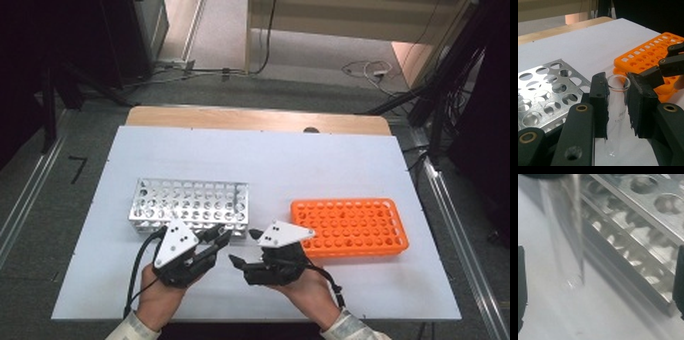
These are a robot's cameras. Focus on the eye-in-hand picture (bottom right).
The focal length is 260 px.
1. Work out how far the surface at <618, 248> is from the surface at <588, 174>. Answer in a sentence.
A string stretched from the surface at <618, 248> to the surface at <588, 174> would measure 2.5 in.
2. Distance from camera to the surface at <561, 326>: does it exceed 5 in? True or false?
true
3. Looking at this photo, what's the depth of the surface at <631, 339>? Answer in a sentence.
The estimated depth of the surface at <631, 339> from the camera is 7.3 in.
